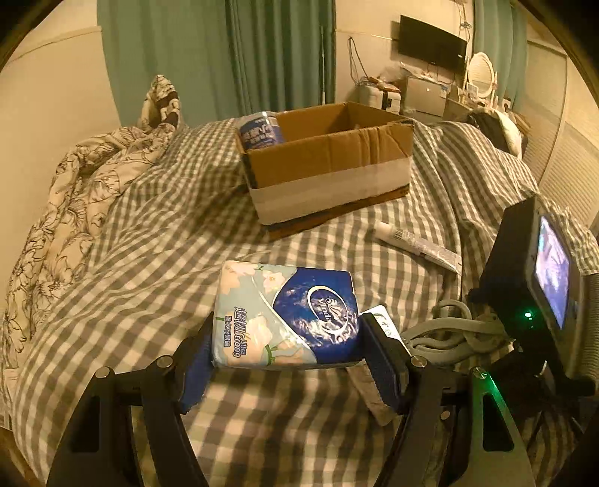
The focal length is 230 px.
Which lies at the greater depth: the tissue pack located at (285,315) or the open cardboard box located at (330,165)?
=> the open cardboard box
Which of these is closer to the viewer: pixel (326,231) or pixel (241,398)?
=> pixel (241,398)
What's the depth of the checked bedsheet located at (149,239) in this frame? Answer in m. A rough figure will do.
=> ~0.26 m
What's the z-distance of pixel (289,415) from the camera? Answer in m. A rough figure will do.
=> ~0.12 m
